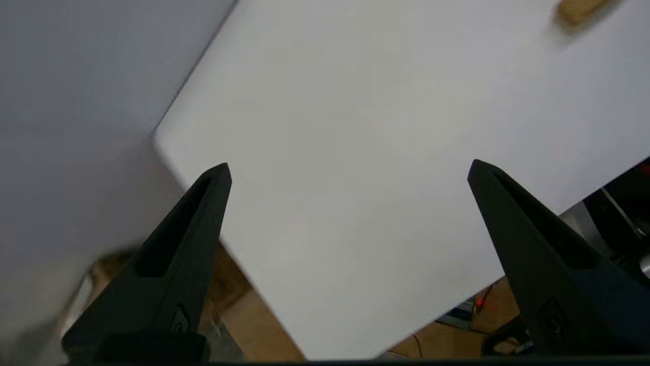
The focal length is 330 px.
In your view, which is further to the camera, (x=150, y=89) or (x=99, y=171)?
(x=99, y=171)

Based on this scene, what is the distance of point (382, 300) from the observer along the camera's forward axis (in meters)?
0.508

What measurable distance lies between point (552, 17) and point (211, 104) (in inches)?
21.17

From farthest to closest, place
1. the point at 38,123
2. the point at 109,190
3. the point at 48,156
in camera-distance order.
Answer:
the point at 109,190 > the point at 48,156 > the point at 38,123

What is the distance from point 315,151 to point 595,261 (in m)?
0.467

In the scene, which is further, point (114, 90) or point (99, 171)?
point (99, 171)

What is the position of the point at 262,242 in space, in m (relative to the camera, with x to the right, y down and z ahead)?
(-0.123, 0.100, 0.596)

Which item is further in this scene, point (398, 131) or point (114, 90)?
point (114, 90)

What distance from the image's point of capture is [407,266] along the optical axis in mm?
486

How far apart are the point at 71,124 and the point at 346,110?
0.452 m

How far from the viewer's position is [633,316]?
6.4cm

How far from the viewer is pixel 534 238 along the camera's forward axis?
0.087 meters

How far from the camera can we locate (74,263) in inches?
38.76

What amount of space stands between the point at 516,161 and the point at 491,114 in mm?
68

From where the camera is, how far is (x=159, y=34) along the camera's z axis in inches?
20.05

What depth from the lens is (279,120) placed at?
1.813 ft

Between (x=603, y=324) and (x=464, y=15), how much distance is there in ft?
1.469

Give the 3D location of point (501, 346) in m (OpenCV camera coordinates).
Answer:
(0.238, 0.219, 0.448)

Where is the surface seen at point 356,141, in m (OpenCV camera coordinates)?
(0.041, -0.070, 0.498)

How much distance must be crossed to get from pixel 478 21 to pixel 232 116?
16.43 inches

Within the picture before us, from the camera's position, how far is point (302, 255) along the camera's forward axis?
0.561 meters

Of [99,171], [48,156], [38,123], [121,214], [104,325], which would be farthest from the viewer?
[121,214]

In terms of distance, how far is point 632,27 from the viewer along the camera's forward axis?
1.154ft
